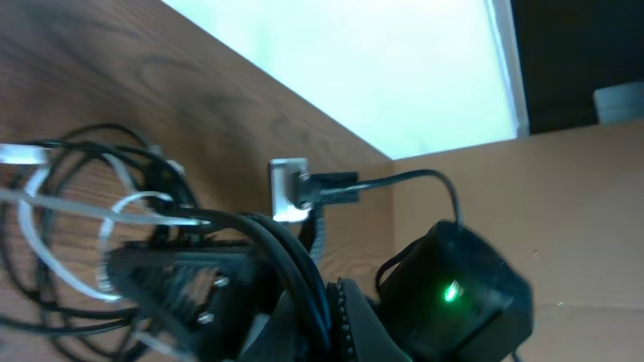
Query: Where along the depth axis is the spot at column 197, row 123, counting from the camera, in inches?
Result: Around 17.7 in.
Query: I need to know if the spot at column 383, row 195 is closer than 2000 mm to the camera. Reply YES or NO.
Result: YES
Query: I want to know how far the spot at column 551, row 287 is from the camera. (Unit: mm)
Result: It's roughly 741 mm from the lens.
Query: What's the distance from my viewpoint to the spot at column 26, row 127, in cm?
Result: About 29.2 cm from the camera.
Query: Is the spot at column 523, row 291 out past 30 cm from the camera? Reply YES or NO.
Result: NO
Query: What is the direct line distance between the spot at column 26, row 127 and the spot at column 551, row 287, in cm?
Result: Around 95.4 cm.
